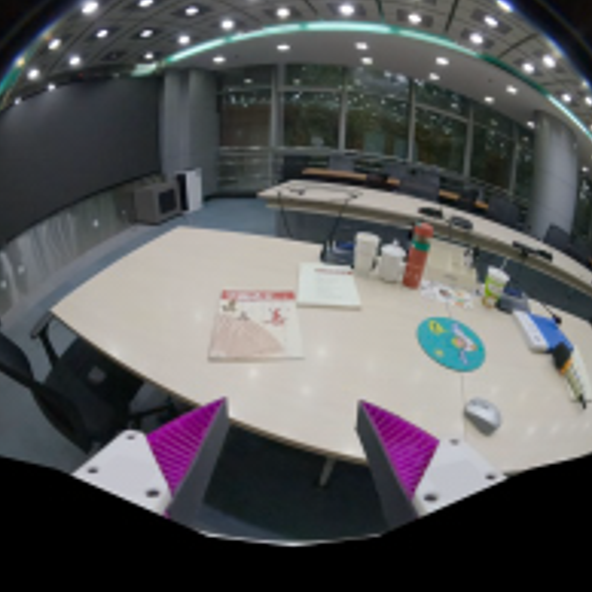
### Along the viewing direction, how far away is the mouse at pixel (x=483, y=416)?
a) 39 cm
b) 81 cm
a)

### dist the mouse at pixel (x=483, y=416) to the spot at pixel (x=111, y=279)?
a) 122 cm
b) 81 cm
a)

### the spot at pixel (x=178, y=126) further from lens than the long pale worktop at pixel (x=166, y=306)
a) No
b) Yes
b)

